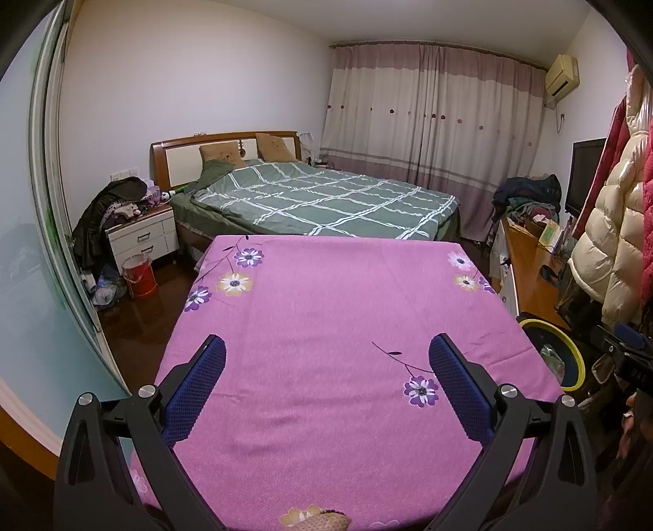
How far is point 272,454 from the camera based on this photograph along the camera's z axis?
0.650 ft

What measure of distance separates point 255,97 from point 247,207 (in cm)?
177.9

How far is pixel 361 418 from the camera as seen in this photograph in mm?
243

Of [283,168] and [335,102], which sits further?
[335,102]

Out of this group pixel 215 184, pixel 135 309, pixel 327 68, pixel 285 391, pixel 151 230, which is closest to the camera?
pixel 285 391

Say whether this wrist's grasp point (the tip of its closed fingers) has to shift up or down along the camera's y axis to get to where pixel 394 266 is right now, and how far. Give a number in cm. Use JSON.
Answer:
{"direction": "up", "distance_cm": 4.0}

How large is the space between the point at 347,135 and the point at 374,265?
3275mm

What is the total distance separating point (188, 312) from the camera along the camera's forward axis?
0.37 metres

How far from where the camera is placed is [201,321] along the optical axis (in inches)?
14.07

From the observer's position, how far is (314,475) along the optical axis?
18.2 cm

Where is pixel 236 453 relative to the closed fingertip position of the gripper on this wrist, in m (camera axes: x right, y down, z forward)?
(-0.088, 0.151, 0.062)

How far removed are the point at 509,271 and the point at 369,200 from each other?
1.03 m

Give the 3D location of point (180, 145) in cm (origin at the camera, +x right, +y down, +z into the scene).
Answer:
(-130.5, -112.7, 180.6)

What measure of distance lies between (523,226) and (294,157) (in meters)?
2.58

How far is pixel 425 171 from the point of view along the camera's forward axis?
2818 mm

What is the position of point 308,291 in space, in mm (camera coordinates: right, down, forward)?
(-28, 38, 447)

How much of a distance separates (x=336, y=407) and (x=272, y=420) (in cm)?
7.3

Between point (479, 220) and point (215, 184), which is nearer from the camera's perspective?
point (215, 184)

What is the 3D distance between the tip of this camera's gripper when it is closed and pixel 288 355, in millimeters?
210

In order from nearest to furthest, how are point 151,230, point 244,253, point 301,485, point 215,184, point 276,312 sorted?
point 301,485 < point 276,312 < point 244,253 < point 151,230 < point 215,184

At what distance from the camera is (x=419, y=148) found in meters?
2.75

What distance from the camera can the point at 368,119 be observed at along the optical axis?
2949 millimetres

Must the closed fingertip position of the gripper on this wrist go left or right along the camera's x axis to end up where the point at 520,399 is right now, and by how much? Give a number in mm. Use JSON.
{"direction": "right", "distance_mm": 65}

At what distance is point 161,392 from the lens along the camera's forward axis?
6.4 centimetres

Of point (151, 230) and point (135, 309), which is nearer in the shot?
point (135, 309)

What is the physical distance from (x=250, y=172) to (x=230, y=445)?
89.08 inches

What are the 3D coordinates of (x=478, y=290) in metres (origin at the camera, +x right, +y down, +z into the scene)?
(0.339, 0.045, 0.476)
